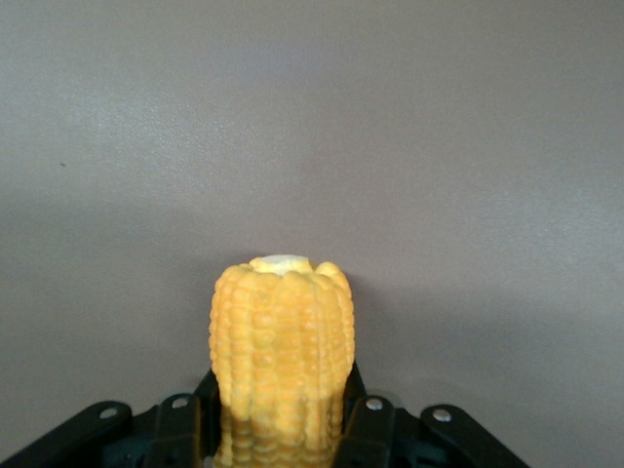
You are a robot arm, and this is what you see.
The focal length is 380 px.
Is the corn less than 40 mm from the gripper's fingertips? Write 1 for yes and 0 for no.
0
